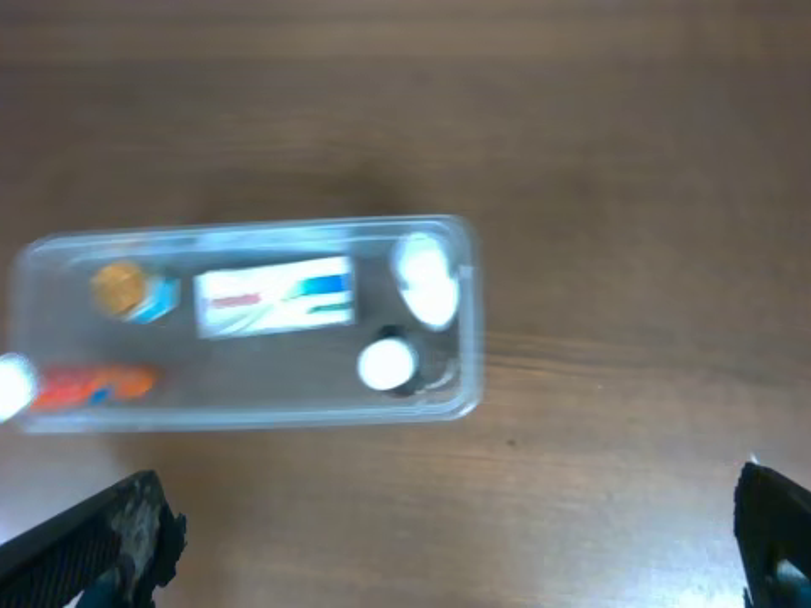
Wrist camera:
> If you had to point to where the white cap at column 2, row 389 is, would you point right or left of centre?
Left.
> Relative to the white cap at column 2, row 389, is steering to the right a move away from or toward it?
Away from.
